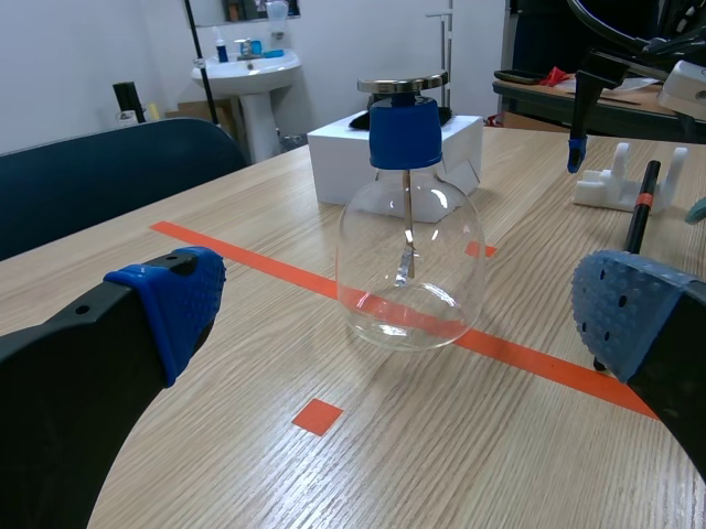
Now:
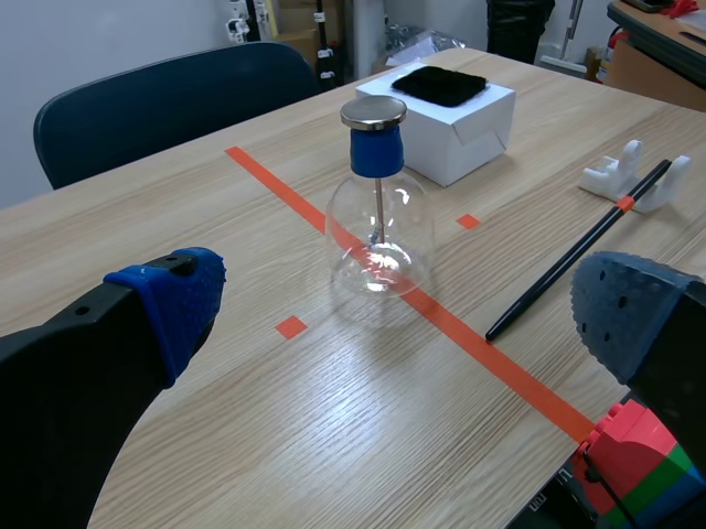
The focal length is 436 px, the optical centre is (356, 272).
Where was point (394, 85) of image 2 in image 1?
[352, 125]
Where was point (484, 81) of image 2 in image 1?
[449, 110]
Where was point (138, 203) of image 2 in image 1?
[30, 298]
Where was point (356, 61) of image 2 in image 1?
hidden
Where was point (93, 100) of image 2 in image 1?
out of view
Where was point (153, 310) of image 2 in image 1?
on the gripper
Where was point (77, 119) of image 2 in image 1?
out of view
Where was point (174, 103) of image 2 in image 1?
[74, 185]
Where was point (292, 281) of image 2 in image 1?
[294, 353]
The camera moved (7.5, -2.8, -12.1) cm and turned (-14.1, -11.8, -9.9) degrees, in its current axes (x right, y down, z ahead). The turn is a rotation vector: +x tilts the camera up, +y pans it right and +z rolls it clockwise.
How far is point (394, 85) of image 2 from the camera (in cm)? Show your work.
Match in image 1: (352, 125)
Lens distortion: small
Without the rotation = (352, 125) rotated by (14.1, 11.8, 9.9) degrees = (488, -4)
Shift in x = 488 - 394 = 94 px
Pixels from centre = 488 - 356 = 132 px
Depth = (focal length * move right - pixels from centre * move ahead) / shift = (436 * 7.5 - 132 * (-12.1)) / 94 = (3270 - (-1597.2)) / 94 = 4867.2 / 94 = 51.8 cm
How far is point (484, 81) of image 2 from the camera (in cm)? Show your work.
Match in image 1: (449, 110)
Lens distortion: small
Without the rotation = (449, 110) rotated by (14.1, 11.8, 9.9) degrees = (614, -15)
Shift in x = 614 - 484 = 130 px
Pixels from centre = 614 - 356 = 258 px
Depth = (focal length * move right - pixels from centre * move ahead) / shift = (436 * 7.5 - 258 * (-12.1)) / 130 = (3270 - (-3121.8)) / 130 = 6391.8 / 130 = 49.2 cm
